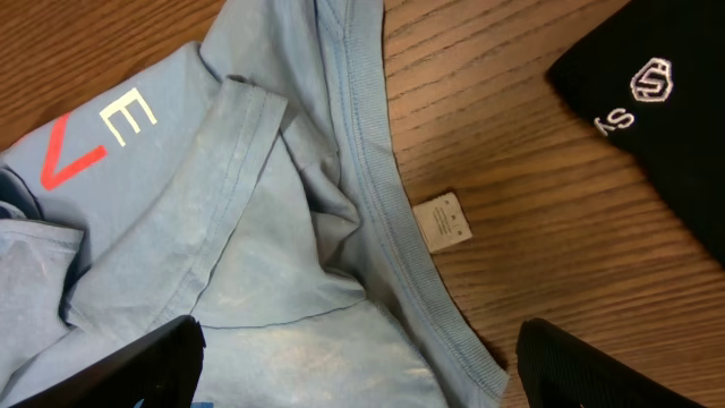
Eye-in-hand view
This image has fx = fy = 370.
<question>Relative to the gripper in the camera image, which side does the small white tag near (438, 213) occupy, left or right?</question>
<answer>Right.</answer>
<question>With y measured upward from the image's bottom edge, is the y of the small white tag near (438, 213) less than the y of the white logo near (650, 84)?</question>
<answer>Yes.</answer>
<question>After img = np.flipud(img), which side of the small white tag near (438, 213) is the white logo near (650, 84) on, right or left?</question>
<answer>Right.</answer>
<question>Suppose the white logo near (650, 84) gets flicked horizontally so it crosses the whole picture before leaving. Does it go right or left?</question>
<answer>Left.</answer>
